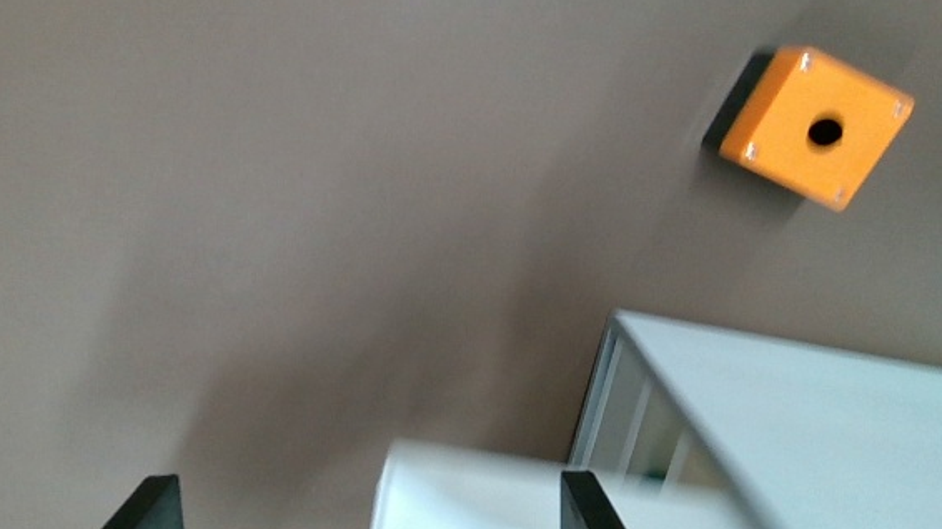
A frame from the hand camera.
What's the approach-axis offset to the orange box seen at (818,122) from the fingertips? roughly 24.1cm
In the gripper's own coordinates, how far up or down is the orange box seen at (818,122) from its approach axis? up by 11.0cm
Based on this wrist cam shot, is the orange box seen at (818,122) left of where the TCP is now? no
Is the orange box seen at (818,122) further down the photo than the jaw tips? no
